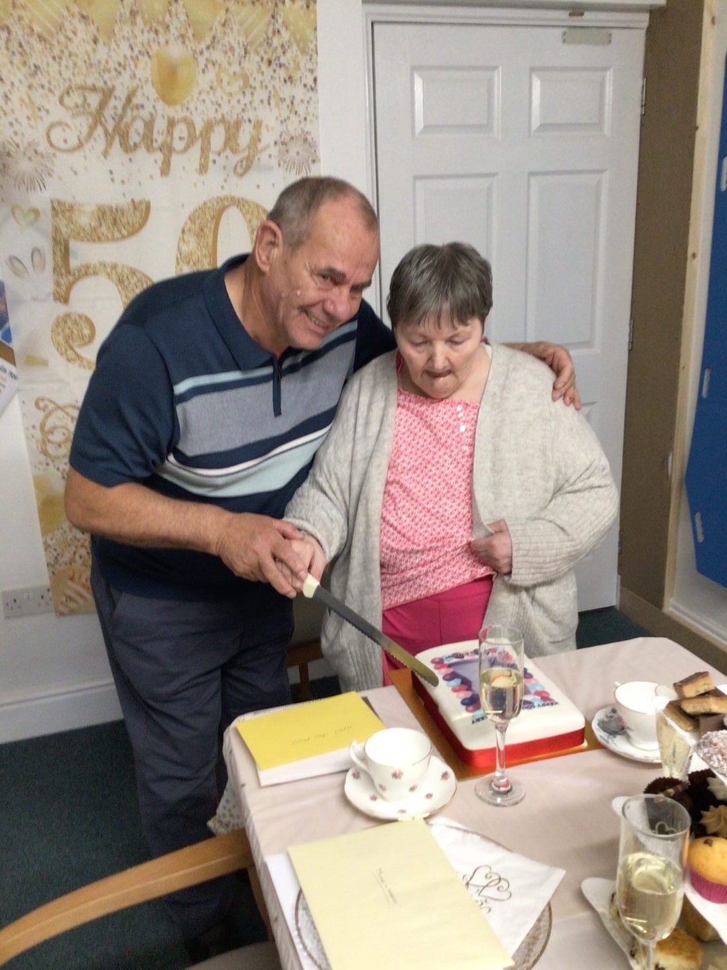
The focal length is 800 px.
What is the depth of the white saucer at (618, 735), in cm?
109.1
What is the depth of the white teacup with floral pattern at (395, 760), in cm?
101.7
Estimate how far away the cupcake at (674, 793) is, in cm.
89.9
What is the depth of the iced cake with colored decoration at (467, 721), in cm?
111.7
